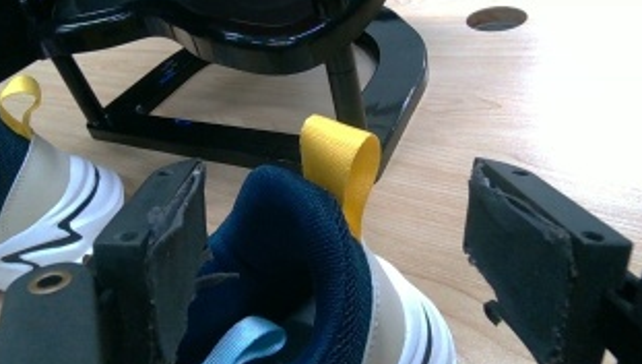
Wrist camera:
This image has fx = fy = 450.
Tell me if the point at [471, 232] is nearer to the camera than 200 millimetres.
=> Yes
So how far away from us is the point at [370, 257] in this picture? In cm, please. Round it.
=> 15 centimetres
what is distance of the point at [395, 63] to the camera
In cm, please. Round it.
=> 35 centimetres
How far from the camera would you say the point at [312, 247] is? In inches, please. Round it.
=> 5 inches
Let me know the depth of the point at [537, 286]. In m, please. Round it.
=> 0.08 metres
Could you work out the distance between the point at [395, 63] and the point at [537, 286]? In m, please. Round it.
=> 0.30 metres
